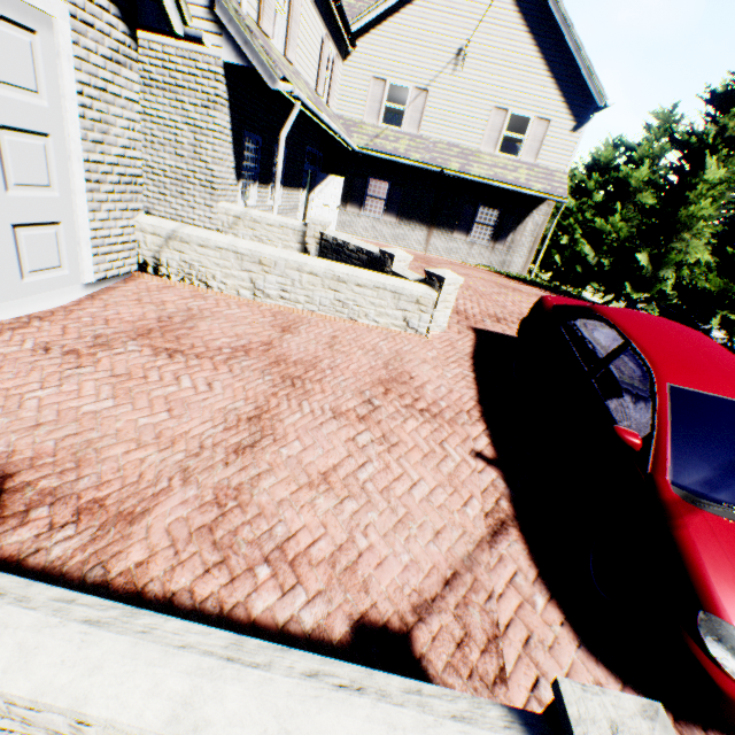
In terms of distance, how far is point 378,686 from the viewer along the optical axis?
1532mm

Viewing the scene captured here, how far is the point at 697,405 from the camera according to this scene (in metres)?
3.20

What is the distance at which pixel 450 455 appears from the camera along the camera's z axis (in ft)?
13.2

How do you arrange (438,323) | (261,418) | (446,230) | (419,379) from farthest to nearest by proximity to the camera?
1. (446,230)
2. (438,323)
3. (419,379)
4. (261,418)

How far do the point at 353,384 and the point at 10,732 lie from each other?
3.49 meters

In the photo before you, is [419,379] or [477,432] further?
[419,379]

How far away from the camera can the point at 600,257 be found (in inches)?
918

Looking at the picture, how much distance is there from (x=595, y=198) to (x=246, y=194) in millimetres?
26857

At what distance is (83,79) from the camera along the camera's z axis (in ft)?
14.0

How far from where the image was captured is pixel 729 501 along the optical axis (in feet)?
9.26

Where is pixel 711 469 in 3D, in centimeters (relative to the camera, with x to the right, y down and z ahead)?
(274, 81, 293)

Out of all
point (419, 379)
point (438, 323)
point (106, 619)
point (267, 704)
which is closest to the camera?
point (267, 704)

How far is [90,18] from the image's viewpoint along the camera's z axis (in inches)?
164

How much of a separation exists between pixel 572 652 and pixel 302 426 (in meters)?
2.85

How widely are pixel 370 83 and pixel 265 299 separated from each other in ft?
45.3

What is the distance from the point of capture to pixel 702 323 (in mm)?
15531

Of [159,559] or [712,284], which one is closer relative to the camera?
[159,559]

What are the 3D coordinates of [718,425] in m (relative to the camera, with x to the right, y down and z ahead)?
(2.98, 0.49, 3.12)

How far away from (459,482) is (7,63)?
238 inches

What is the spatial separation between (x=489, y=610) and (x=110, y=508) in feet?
9.70

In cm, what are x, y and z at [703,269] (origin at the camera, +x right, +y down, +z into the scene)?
(1600, -468, 1750)

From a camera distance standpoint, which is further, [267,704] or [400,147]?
[400,147]

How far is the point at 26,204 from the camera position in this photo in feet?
13.3
